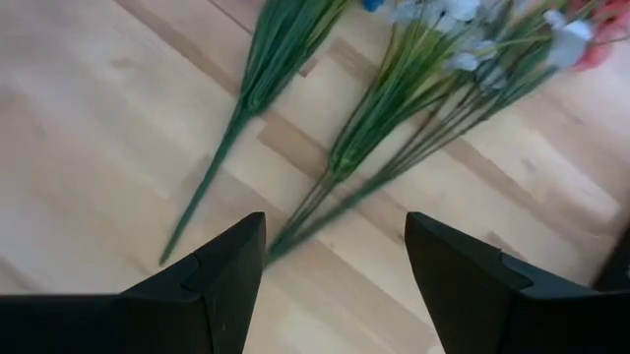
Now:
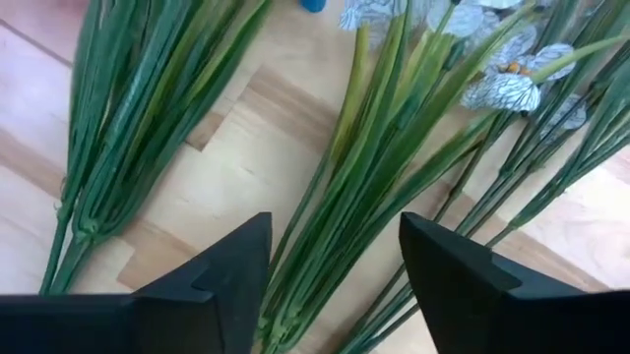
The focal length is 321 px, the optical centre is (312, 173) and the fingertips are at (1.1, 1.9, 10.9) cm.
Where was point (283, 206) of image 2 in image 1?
[345, 110]
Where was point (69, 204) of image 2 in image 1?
[245, 92]
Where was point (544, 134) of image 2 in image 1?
[482, 89]
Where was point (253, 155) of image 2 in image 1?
[330, 83]
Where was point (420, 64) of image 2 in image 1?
[423, 44]
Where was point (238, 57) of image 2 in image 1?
[330, 30]
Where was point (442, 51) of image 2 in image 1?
[434, 39]
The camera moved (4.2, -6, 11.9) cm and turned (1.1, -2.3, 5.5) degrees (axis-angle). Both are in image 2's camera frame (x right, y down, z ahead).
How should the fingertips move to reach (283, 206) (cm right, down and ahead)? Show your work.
Same point in image 1: (345, 110)
Lens distortion: small
Without the rotation = (345, 110) rotated by (-1.1, 2.3, -5.5) degrees = (352, 113)
Disparity in y = 113 − 206 = -93 px
Pixels from centre = 113 − 173 = -60 px
Depth = (focal length × move down − pixels from centre × move ahead) ÷ disparity = (321 × (-6) − (-60) × 11.9) ÷ (-93) = (-1926 − (-714)) ÷ (-93) = -1212 ÷ (-93) = 13.0 cm
Right of the camera = (x − centre x) × depth ÷ focal length = (283 − 312) × 13.0 ÷ 321 = -1.2 cm
Down from the camera = (y − centre y) × depth ÷ focal length = (206 − 173) × 13.0 ÷ 321 = 1.3 cm
From the fingertips = (right, down, depth) − fingertips = (-1.2, 1.3, 13.0) − (1.1, 1.9, 10.9) = (-2.3, -0.6, 2.1) cm
Between the fingers? no
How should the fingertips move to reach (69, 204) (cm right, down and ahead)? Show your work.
Same point in image 1: (245, 92)
Lens distortion: small
Without the rotation = (245, 92) rotated by (-1.1, 2.3, -5.5) degrees = (252, 105)
Disparity in x = 252 − 69 = 183 px
Pixels from centre = 252 − 312 = -60 px
Depth = (focal length × move right − pixels from centre × move ahead) ÷ disparity = (321 × 4.2 − (-60) × 11.9) ÷ 183 = (1348.2 − (-714)) ÷ 183 = 2062.2 ÷ 183 = 11.3 cm
Right of the camera = (x − centre x) × depth ÷ focal length = (69 − 312) × 11.3 ÷ 321 = -8.6 cm
Down from the camera = (y − centre y) × depth ÷ focal length = (204 − 173) × 11.3 ÷ 321 = 1.1 cm
From the fingertips = (right, down, depth) − fingertips = (-8.6, 1.1, 11.3) − (1.1, 1.9, 10.9) = (-9.7, -0.8, 0.4) cm
Between the fingers? no
